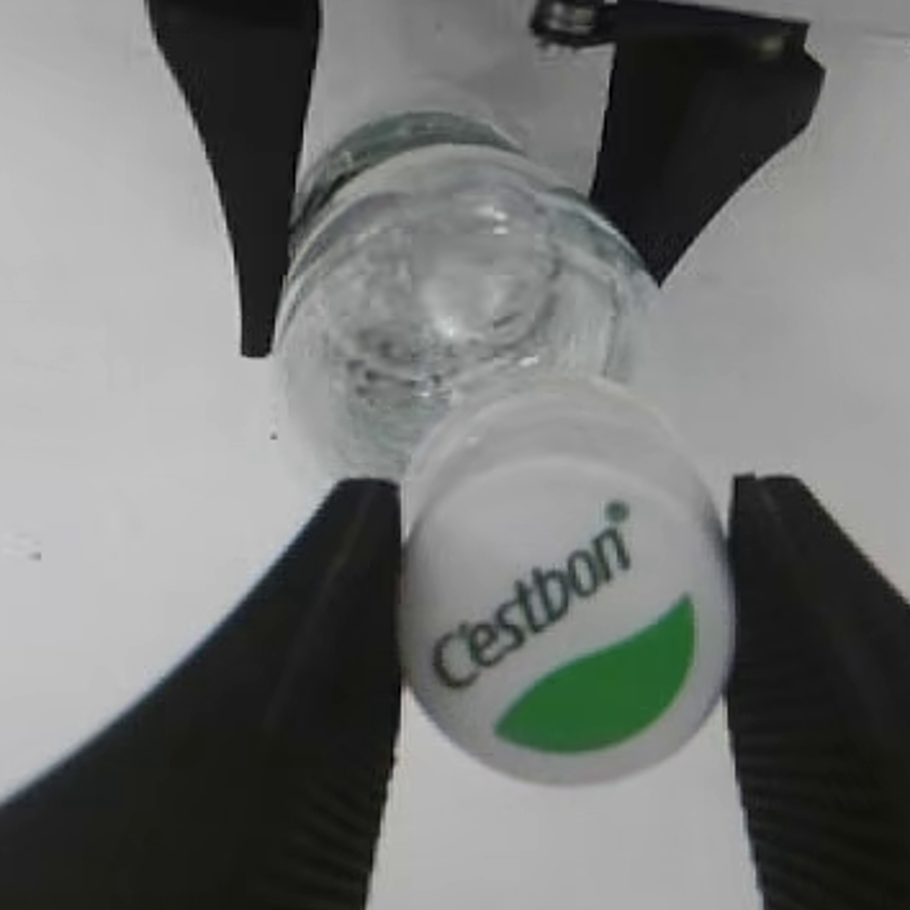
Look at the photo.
| the white cap at (564, 618) est. width (mm) | 28 |
| the white cap at (564, 618) range from camera (mm) | 105 |
